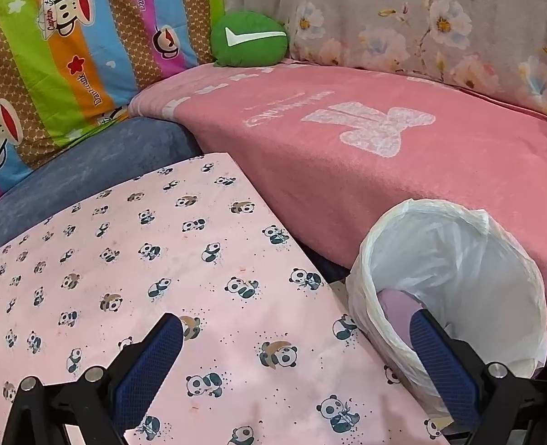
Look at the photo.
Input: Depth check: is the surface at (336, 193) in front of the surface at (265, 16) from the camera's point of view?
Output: Yes
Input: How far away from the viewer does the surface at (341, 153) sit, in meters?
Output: 0.432
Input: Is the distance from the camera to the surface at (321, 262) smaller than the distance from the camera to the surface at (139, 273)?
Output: No
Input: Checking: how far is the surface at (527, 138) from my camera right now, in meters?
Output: 0.439
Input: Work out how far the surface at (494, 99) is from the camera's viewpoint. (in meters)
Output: 0.642
